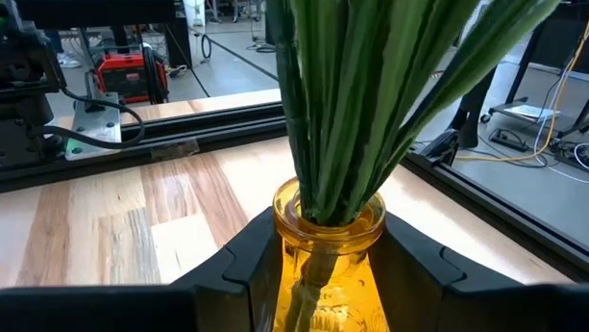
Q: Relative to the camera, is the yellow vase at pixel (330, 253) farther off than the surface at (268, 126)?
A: nope
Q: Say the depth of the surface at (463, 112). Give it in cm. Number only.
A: 232.7
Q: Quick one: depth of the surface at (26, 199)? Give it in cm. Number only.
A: 28.5
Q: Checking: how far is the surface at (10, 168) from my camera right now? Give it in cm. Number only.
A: 29.6
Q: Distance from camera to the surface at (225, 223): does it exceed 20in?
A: nope
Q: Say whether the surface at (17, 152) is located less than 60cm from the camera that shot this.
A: yep
